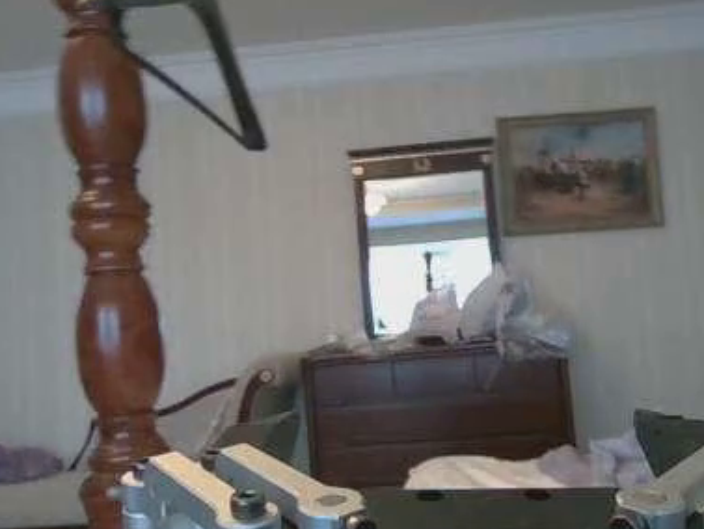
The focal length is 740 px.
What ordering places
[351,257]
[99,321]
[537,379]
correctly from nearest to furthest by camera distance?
[99,321], [537,379], [351,257]

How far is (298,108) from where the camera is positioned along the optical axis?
384.6 centimetres

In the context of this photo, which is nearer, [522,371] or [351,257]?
[522,371]

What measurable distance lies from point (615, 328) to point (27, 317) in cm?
299.1

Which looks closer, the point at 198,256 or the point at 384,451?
the point at 384,451

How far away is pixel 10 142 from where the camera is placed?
4080 mm

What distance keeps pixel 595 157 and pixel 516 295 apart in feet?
3.112

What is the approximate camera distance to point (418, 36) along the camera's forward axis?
375.2 centimetres

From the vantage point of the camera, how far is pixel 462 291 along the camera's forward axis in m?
3.536

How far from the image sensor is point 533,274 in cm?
357.8

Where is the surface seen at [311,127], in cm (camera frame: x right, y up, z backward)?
(-19.8, 70.5, -382.5)

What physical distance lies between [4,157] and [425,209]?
2.255 m

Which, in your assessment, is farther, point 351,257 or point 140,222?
point 351,257

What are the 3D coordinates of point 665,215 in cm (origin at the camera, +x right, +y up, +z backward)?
(155.6, 24.4, -349.9)

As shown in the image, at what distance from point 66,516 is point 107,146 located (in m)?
2.735

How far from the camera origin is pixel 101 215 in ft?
2.337

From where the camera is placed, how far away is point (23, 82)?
4.103m

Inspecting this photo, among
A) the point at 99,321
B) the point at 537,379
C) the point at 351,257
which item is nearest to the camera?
the point at 99,321

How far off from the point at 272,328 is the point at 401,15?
1.669 m

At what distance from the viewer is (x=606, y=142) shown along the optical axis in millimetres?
3573

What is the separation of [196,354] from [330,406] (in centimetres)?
93.7

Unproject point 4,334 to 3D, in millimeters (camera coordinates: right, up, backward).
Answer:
(-1773, -359, -3976)

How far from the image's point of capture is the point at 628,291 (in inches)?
137.76
